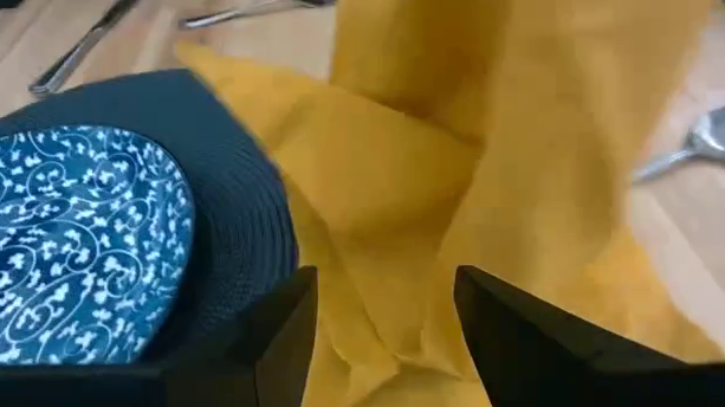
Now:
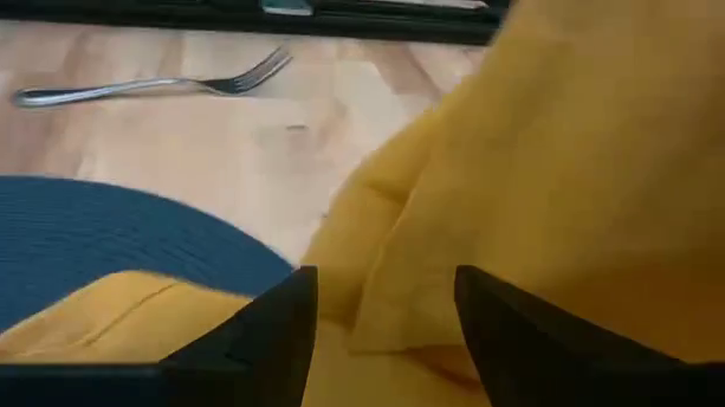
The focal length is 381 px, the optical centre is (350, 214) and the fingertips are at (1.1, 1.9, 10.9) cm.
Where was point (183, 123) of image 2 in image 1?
[286, 30]
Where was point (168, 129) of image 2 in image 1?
[276, 35]
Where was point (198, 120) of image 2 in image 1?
[296, 26]
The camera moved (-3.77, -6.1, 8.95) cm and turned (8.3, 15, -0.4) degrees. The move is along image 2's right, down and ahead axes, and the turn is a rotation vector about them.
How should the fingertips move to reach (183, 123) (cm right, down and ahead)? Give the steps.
Same point in image 1: (286, 30)
Lens distortion: small
With the camera's turn undone = (286, 30) rotated by (-8.3, -15, 0.4) degrees = (184, 82)
Parallax in y = 82 - 123 = -41 px
Pixels from centre = 82 - 214 = -132 px
Depth = (focal length × move down - pixels from centre × move ahead) / parallax = (381 × (-6.1) - (-132) × 8.95) / (-41) = (-2324.1 - (-1181.4)) / (-41) = -1142.7 / (-41) = 27.9 cm
Right of the camera = (x - centre x) × depth / focal length = (183 - 350) × 27.9 / 381 = -12.2 cm
Down from the camera = (y - centre y) × depth / focal length = (123 - 214) × 27.9 / 381 = -6.7 cm
Offset = (right, down, depth) - fingertips = (-12.2, -6.7, 27.9) - (1.1, 1.9, 10.9) = (-13.3, -8.6, 17.0) cm
If I closed now, would that point be between the fingertips? no
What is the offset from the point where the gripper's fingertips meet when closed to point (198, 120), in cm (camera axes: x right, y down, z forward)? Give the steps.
Same point in image 1: (296, 26)
Lens distortion: small
With the camera's turn undone = (296, 26) rotated by (-8.3, -15, 0.4) degrees = (196, 79)
Parallax in y = 79 - 120 = -41 px
Pixels from centre = 79 - 214 = -135 px
Depth = (focal length × move down - pixels from centre × move ahead) / parallax = (381 × (-6.1) - (-135) × 8.95) / (-41) = (-2324.1 - (-1208.25)) / (-41) = -1115.85 / (-41) = 27.2 cm
Right of the camera = (x - centre x) × depth / focal length = (198 - 350) × 27.2 / 381 = -10.9 cm
Down from the camera = (y - centre y) × depth / focal length = (120 - 214) × 27.2 / 381 = -6.7 cm
Offset = (right, down, depth) - fingertips = (-10.9, -6.7, 27.2) - (1.1, 1.9, 10.9) = (-12.0, -8.6, 16.3) cm
If I closed now, would that point be between the fingertips? no
